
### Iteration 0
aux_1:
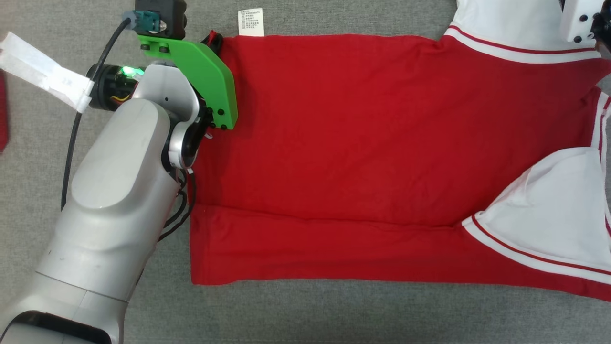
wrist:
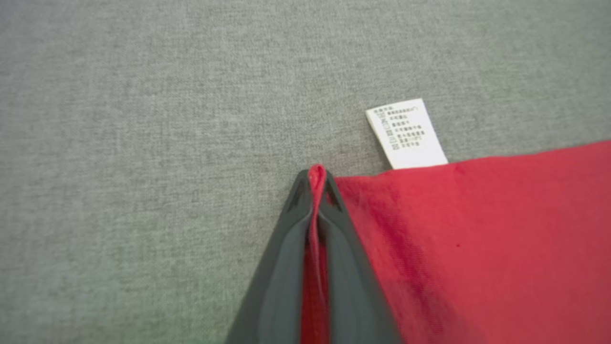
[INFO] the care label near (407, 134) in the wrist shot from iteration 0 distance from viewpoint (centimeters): 9.6

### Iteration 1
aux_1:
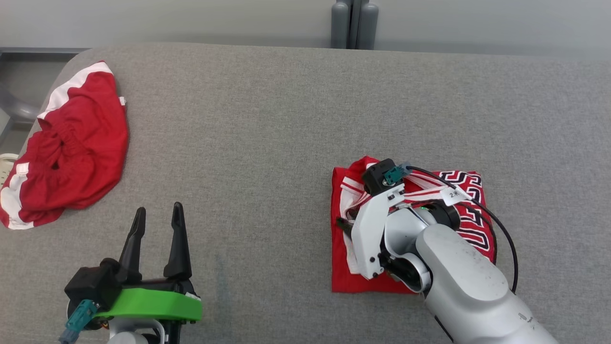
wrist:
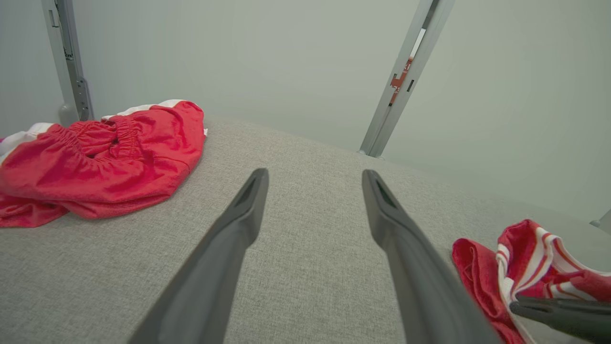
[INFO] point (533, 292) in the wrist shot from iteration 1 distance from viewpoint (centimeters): 20.4
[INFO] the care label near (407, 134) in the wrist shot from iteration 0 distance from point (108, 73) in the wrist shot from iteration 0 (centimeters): 13.1
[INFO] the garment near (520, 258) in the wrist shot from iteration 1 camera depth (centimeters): 22.6
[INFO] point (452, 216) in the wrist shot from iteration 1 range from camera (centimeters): 34.2
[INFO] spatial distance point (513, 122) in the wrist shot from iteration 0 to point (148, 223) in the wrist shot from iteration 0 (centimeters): 15.7
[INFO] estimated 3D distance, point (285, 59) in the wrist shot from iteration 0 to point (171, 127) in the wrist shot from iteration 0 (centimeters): 5.6
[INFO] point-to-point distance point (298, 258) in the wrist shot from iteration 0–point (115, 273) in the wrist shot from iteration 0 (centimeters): 6.6
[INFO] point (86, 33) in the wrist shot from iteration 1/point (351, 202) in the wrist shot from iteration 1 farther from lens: point (86, 33) in the wrist shot from iteration 1
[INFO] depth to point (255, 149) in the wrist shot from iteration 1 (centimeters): 37.0
